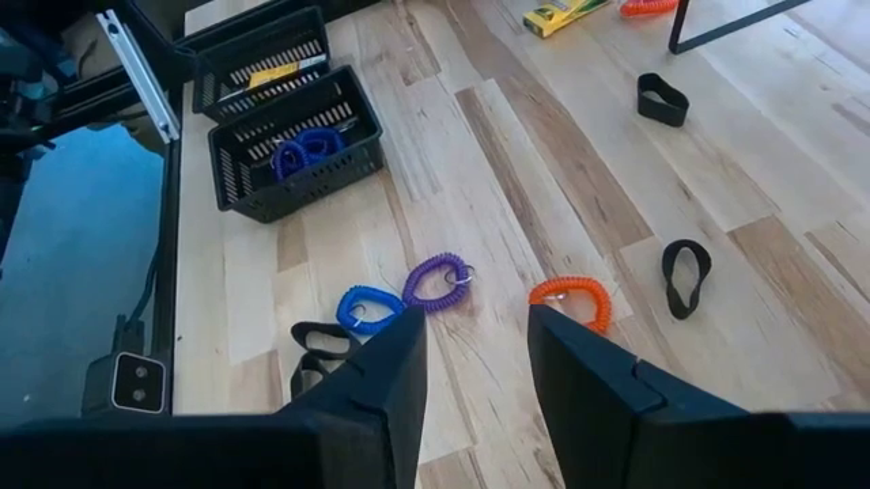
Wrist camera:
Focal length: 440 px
Q1. Exercise: find the lateral displacement from the fingertips to the orange coil at x=558, y=285.
A1. right: 7.3 centimeters

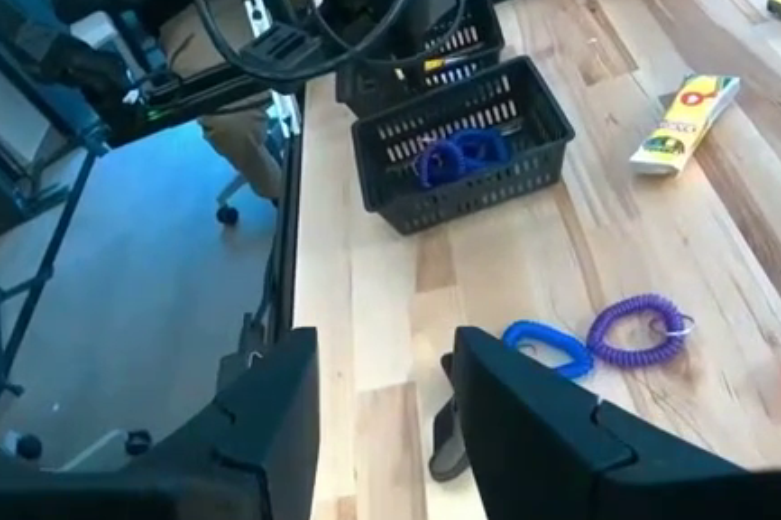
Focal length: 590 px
Q2. Exercise: find the lateral displacement from the fingertips to the yellow packet at x=704, y=96.
A2. right: 24.8 centimeters

